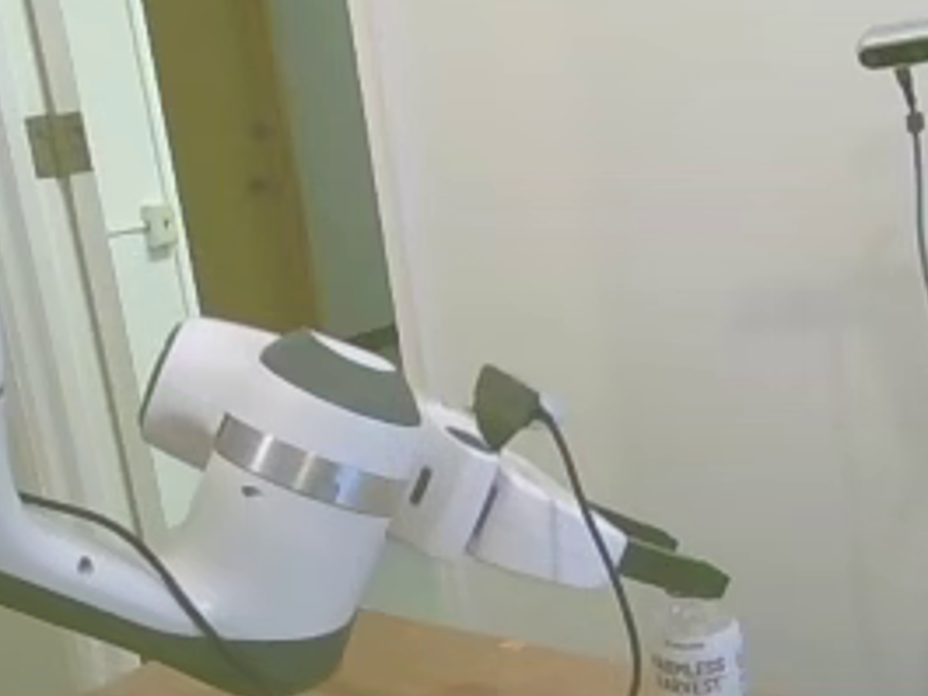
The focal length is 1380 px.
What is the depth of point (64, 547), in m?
0.597
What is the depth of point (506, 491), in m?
0.728
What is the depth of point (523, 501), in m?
0.726
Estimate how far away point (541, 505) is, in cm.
72.7
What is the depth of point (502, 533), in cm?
72.8
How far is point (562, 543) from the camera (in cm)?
73.1
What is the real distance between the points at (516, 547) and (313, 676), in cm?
12.8
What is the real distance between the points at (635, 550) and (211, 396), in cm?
26.2
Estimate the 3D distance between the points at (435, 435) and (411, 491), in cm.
3.3
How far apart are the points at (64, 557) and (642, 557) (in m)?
0.341
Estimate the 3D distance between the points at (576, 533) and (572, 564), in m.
0.017
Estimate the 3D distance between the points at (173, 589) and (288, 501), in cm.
6.6
